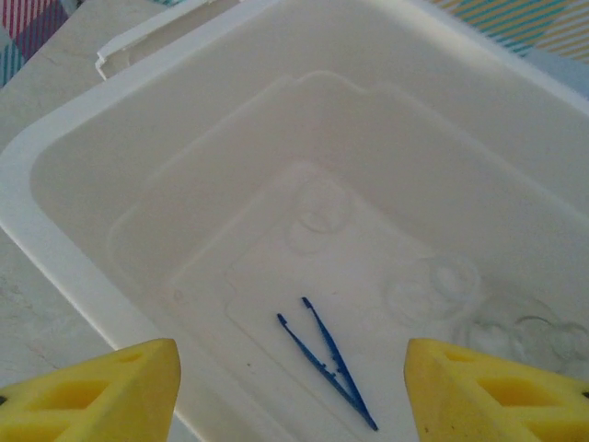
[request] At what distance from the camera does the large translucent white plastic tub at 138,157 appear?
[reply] 17.8 centimeters
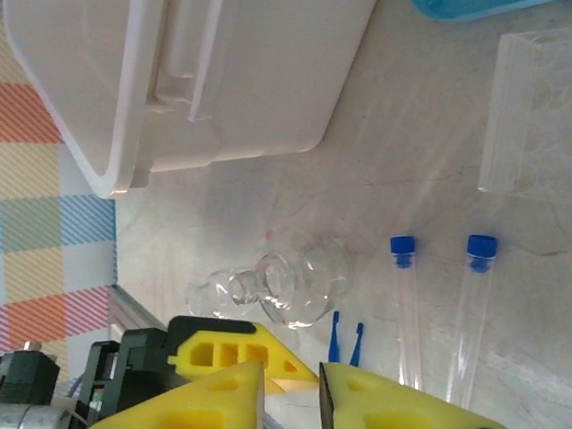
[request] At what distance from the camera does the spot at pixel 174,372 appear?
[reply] 18.4 centimeters
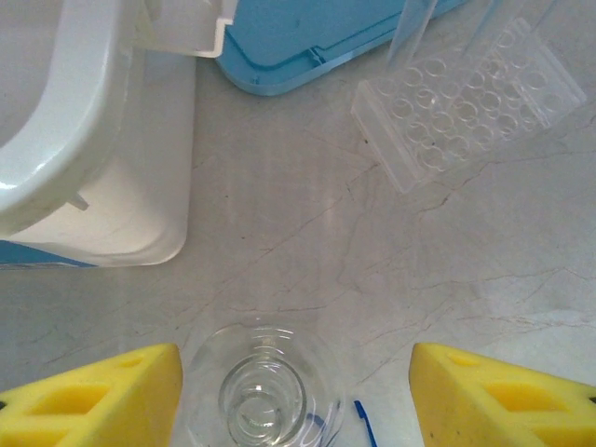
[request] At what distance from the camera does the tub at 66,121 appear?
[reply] 7.4 centimeters
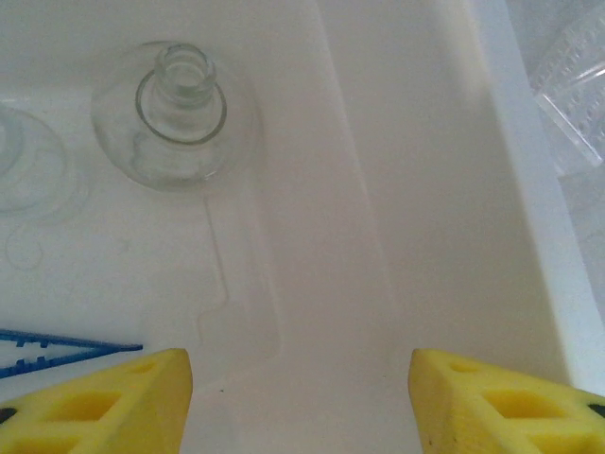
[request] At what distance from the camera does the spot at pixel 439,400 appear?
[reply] 7.5 centimeters
